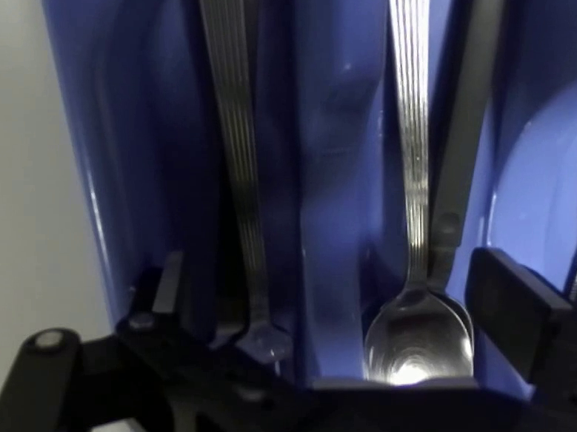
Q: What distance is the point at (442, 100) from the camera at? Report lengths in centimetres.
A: 17.9 cm, roughly.
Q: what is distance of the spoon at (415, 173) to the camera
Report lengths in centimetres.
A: 18.4 cm.
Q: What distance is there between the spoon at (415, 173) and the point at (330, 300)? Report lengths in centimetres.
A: It's about 5.6 cm.
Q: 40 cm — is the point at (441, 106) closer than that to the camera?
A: Yes.
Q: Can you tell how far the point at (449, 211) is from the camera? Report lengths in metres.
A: The camera is 0.191 m from the point at (449, 211).
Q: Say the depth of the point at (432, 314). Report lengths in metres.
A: Maybe 0.203 m.
